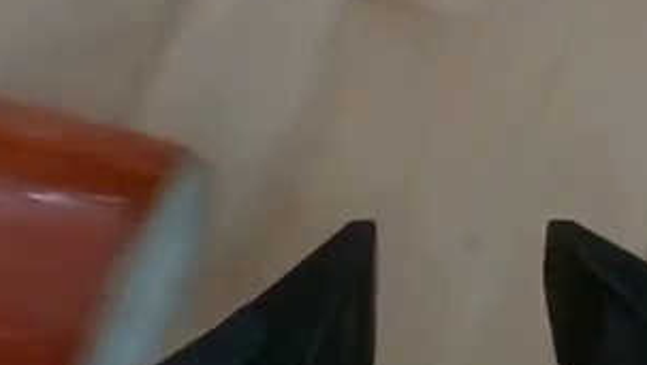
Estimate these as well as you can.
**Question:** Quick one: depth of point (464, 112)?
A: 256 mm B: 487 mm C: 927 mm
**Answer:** A

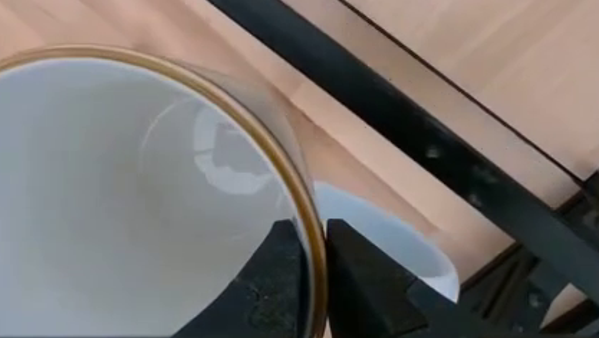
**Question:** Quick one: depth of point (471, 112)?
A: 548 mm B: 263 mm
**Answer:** B

